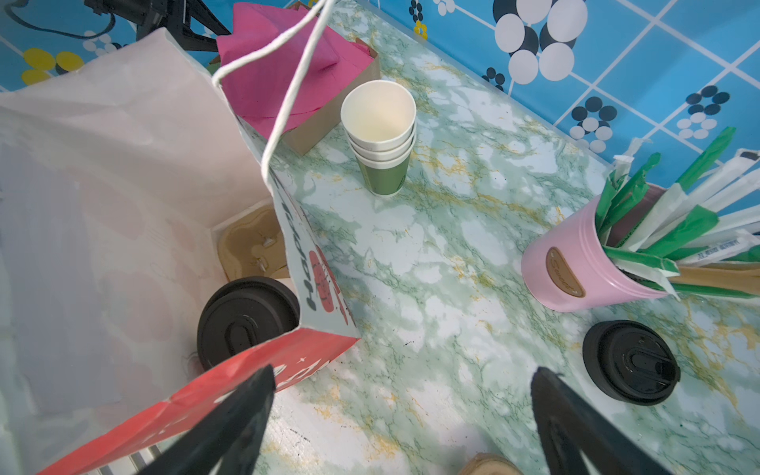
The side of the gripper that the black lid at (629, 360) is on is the right.
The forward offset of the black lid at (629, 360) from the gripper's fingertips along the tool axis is 158 millimeters.
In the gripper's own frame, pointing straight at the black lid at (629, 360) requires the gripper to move down.
